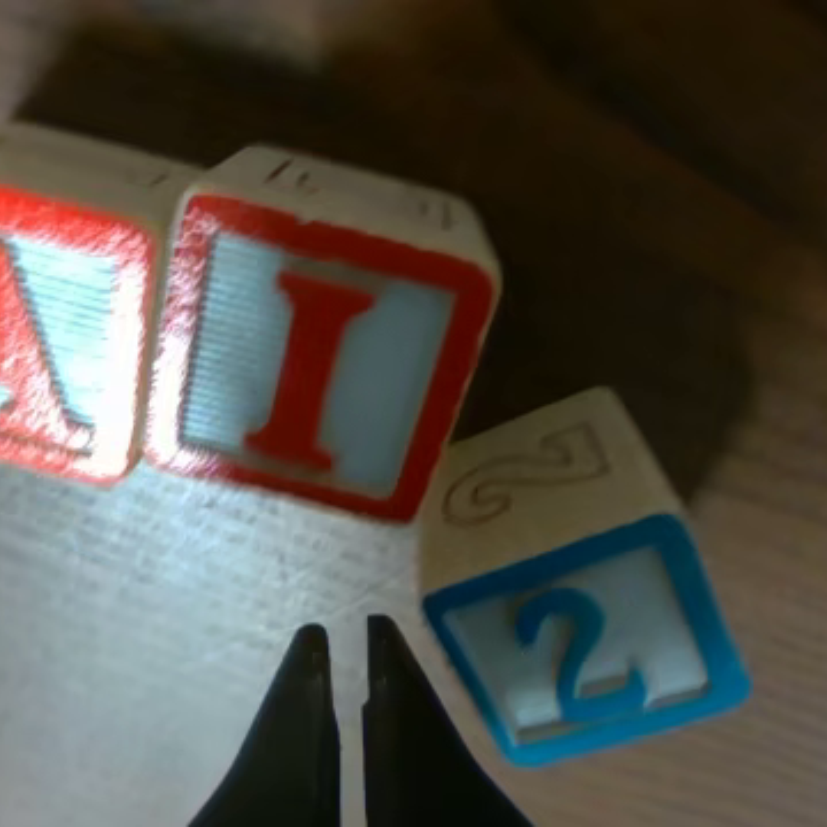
Input: What planar nudge makes the fingers point straight at the red-faced block at (12, 221)? Round it.
Output: Left: 1 inch, then up: 2 inches.
Input: Range to the red-faced block at (12, 221)? Round it.
Output: 3 inches.
